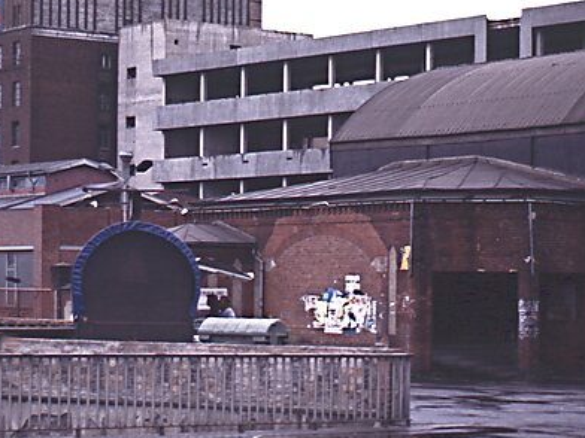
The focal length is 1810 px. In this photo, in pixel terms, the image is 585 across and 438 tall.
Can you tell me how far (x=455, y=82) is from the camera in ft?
202

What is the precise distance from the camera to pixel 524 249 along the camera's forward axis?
48257mm

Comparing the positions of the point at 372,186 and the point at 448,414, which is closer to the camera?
the point at 448,414

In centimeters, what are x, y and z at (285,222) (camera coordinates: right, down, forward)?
(-20, 11, 5374)

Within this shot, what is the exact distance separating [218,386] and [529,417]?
27.4 feet

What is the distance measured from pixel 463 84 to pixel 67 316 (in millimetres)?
16349

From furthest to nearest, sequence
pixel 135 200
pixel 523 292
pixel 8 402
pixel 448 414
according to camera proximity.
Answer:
pixel 135 200, pixel 523 292, pixel 448 414, pixel 8 402

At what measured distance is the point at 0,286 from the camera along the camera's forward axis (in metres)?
75.1

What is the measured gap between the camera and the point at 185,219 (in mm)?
58330

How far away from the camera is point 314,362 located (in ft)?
93.4

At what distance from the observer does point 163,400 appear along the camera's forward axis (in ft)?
89.0

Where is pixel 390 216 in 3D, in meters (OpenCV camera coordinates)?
(2.65, -0.06, 49.11)

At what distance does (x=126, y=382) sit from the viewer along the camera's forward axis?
2657cm

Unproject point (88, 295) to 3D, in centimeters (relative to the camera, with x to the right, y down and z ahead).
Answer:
(-543, 205, 4848)

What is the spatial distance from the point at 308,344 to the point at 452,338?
4.04 metres

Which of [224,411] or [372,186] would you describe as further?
[372,186]

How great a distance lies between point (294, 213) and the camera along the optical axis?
2101 inches

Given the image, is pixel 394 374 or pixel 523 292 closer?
pixel 394 374

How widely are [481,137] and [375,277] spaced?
8.84m

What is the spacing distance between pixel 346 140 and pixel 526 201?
1589 centimetres

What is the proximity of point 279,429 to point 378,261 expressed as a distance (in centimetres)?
2143

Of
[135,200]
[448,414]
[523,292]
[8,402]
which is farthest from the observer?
[135,200]

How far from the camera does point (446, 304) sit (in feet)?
167
